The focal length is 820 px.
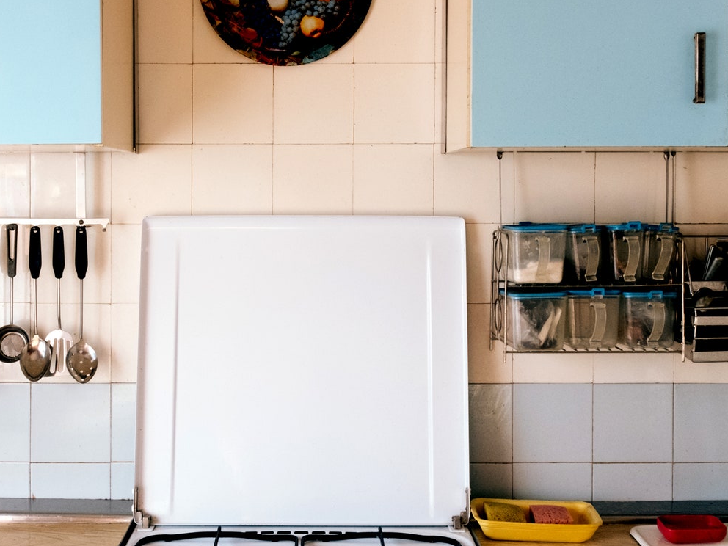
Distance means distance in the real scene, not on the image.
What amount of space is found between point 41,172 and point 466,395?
1051 millimetres

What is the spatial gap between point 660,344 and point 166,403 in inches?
40.8

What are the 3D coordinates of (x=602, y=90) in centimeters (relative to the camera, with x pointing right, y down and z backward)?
(43, -33, -153)

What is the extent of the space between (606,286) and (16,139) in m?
1.19

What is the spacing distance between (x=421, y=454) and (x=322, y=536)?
27cm

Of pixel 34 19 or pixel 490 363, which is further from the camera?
pixel 490 363

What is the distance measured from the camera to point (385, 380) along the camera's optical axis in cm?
177

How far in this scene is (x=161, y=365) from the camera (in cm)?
174

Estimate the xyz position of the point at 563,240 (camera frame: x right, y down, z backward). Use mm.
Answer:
(407, -68, -1743)

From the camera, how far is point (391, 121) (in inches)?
72.0

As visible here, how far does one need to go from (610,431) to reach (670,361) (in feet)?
0.68

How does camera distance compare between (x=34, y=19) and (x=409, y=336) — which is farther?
(x=409, y=336)

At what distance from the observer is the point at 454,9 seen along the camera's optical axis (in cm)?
173

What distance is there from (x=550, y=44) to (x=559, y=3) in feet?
0.25

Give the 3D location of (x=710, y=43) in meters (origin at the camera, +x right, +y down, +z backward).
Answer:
(0.62, -0.41, -1.54)

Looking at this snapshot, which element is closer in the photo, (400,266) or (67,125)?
(67,125)

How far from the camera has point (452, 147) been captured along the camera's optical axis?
1752 mm

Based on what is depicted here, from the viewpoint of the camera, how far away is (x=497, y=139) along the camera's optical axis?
5.00ft

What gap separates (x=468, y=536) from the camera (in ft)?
5.62

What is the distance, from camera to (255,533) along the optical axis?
167cm

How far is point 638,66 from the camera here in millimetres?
1529
